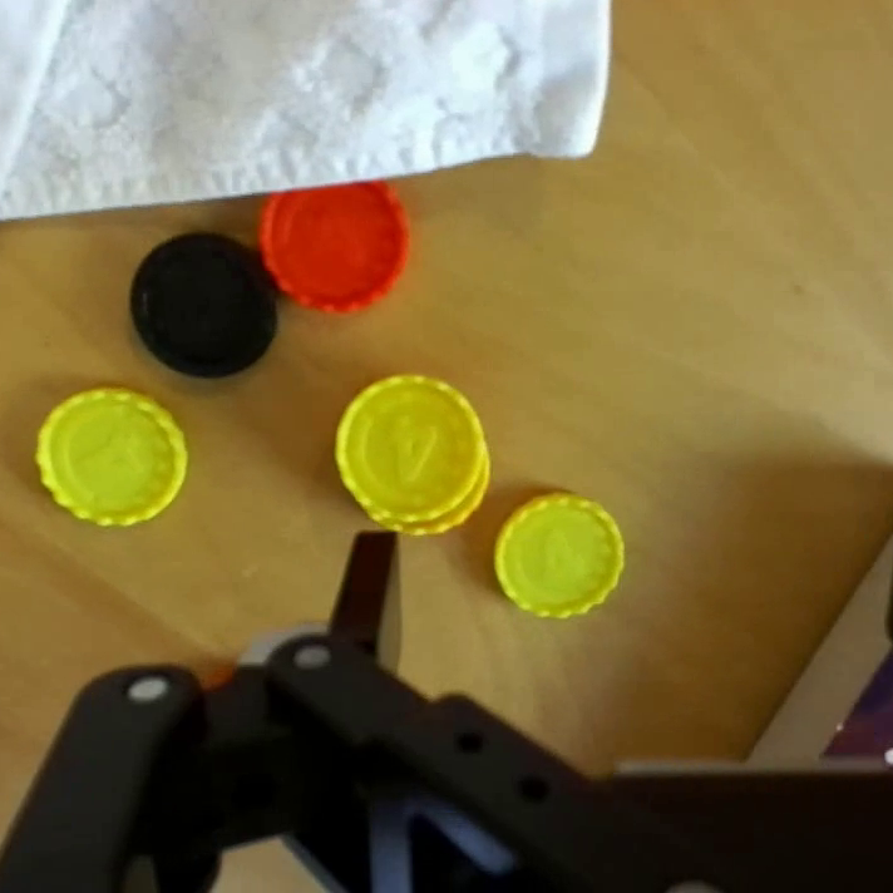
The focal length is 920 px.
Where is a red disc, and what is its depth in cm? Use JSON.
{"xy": [335, 245], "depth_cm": 19.9}
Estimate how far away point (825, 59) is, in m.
0.20
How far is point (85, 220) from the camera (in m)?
0.20
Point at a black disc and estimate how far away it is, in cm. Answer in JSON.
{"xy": [202, 304], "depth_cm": 20.0}
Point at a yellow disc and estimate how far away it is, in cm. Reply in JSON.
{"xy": [409, 444], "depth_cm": 19.8}
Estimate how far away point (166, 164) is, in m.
0.19
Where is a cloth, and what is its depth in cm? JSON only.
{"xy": [233, 89], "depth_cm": 18.2}
